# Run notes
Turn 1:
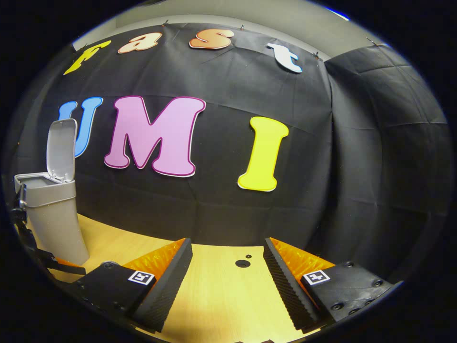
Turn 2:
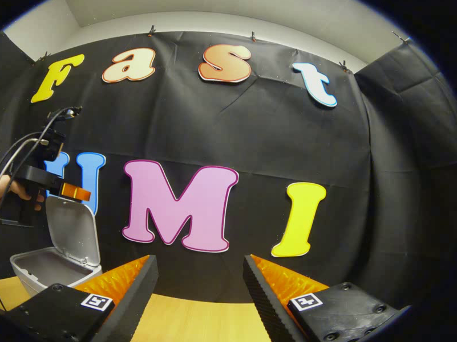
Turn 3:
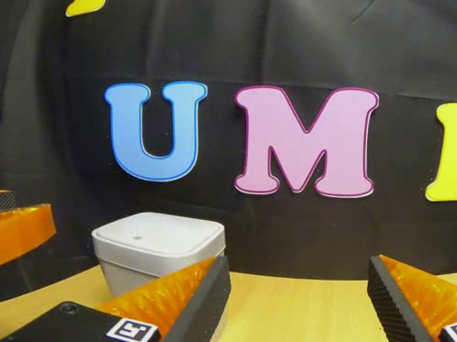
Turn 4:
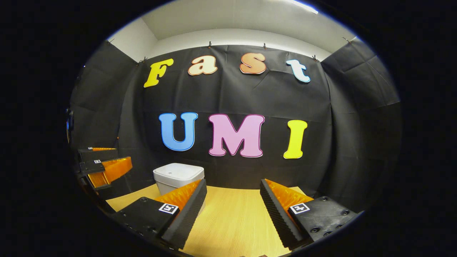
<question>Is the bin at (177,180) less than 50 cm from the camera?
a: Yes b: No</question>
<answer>a</answer>
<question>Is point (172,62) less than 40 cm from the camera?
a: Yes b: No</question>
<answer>b</answer>
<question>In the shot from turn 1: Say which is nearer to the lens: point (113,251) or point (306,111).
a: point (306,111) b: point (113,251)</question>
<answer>b</answer>
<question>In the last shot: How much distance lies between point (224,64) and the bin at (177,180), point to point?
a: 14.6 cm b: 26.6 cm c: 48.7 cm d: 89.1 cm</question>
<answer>d</answer>
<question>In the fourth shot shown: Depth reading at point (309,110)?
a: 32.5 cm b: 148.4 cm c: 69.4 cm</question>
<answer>c</answer>
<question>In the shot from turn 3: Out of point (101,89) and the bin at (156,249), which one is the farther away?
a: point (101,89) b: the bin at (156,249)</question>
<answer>a</answer>
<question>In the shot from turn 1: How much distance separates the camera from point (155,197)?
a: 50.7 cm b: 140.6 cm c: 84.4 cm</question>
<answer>a</answer>
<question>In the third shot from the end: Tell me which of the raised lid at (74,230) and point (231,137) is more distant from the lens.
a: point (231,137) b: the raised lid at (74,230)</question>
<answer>a</answer>
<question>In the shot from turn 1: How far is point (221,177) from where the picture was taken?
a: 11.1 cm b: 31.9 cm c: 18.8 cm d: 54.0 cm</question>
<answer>d</answer>
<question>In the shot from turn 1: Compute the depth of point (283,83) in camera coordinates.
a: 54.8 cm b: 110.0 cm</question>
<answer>a</answer>
